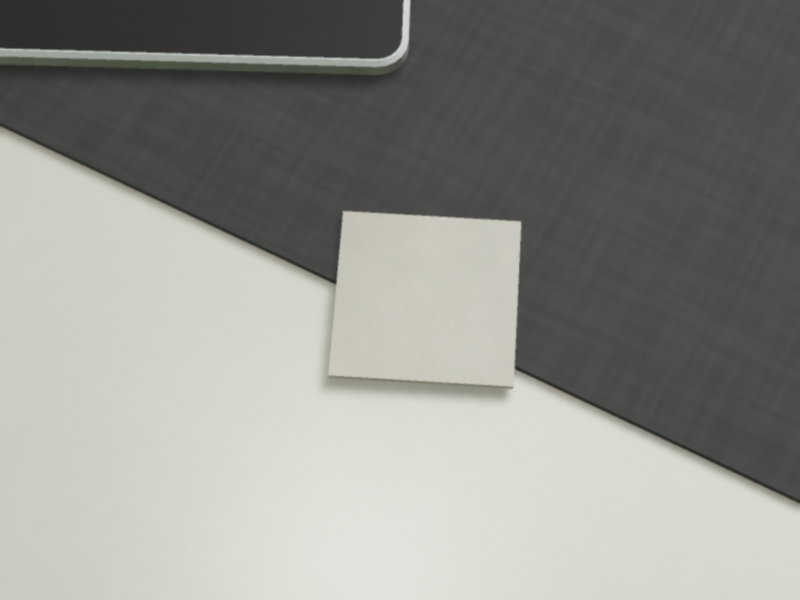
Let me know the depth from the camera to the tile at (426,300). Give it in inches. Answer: 23.2 inches
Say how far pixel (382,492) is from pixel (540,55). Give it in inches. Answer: 6.3 inches
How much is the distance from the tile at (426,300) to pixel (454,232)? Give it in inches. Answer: 1.0 inches
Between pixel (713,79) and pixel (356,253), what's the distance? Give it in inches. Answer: 5.3 inches
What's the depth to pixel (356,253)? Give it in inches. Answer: 23.5 inches
